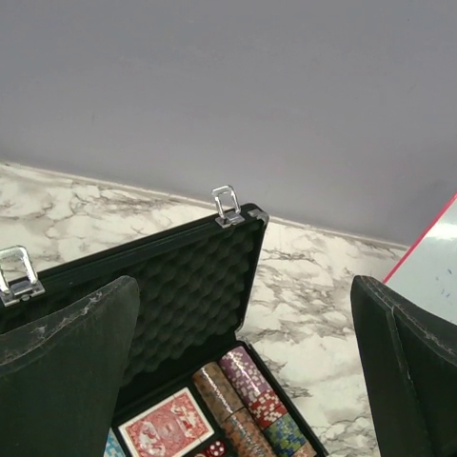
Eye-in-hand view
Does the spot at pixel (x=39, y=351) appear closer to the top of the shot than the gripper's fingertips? No.
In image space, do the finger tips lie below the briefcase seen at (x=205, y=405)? No.
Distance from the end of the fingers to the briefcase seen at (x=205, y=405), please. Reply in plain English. The briefcase seen at (x=205, y=405) is 16.2 in away.
